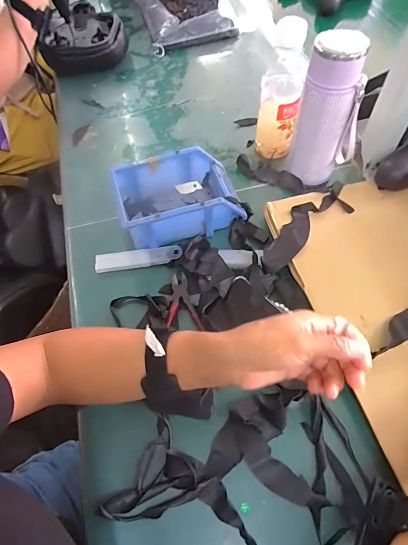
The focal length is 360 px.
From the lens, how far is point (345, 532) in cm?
35.3

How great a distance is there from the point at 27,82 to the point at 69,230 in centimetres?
53.8

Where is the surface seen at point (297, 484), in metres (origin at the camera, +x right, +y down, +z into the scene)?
(0.100, 0.226, 0.382)

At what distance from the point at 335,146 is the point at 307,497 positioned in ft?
1.492

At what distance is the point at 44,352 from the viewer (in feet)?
1.164

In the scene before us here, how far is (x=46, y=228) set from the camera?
2.542 ft

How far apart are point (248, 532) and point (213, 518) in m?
0.213

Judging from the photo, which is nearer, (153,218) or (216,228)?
(153,218)

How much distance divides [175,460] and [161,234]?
29.0cm

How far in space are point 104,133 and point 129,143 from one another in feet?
0.196

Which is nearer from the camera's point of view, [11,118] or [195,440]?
[195,440]

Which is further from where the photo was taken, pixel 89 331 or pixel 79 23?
pixel 79 23

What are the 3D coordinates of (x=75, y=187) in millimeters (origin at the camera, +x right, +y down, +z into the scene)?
(-217, -145, 607)

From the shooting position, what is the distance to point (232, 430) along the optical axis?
41.4cm

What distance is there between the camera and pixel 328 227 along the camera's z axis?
530 millimetres

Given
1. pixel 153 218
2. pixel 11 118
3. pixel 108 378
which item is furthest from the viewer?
pixel 11 118

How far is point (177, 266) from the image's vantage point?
20.21 inches

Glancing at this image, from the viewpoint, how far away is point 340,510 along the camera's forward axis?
37.0 centimetres

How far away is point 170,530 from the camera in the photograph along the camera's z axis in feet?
1.793

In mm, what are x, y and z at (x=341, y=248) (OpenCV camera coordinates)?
(197, -34, 512)

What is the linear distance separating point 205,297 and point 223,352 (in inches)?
7.41

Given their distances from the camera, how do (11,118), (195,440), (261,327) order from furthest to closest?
(11,118)
(195,440)
(261,327)

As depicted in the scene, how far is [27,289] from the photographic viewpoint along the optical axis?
27.76 inches
